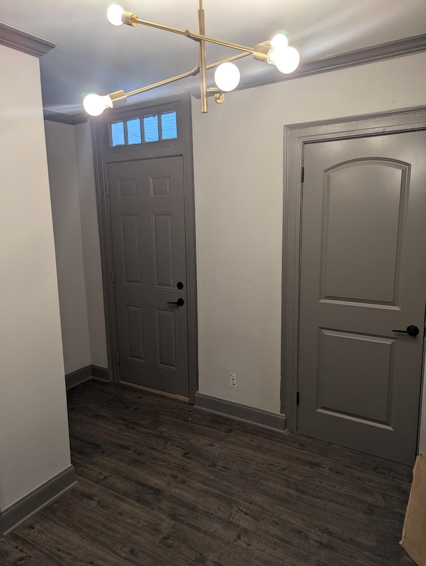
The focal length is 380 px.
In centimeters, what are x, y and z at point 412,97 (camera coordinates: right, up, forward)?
(115, 107, 219)

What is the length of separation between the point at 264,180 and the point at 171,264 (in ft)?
3.59

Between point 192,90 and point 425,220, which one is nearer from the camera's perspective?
point 425,220

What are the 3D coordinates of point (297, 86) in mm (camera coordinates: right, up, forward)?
(556, 1299, 2518)

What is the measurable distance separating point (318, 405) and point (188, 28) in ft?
8.38

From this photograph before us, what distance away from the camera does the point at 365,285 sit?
98.4 inches

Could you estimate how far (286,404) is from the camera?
2.88 metres

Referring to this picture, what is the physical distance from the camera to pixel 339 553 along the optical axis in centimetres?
189

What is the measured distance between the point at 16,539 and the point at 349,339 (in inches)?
89.4

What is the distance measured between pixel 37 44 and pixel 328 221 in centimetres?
194

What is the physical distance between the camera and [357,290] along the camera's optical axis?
2.54 m

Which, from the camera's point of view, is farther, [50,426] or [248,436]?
[248,436]

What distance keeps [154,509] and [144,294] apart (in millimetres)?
1807

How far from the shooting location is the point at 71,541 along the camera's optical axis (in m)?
1.98

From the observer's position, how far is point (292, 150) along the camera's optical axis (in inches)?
102

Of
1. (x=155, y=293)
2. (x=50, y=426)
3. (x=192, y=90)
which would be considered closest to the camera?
(x=50, y=426)

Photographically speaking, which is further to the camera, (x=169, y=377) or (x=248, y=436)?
(x=169, y=377)

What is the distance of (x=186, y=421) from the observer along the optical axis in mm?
3096

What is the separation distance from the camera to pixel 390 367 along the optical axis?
2.49 m

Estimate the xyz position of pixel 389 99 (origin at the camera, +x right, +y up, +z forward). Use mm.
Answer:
(1045, 1084, 2254)

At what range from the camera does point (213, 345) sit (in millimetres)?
3162

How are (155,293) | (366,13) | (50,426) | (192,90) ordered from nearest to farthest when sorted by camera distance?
(366,13)
(50,426)
(192,90)
(155,293)

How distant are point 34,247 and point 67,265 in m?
1.68
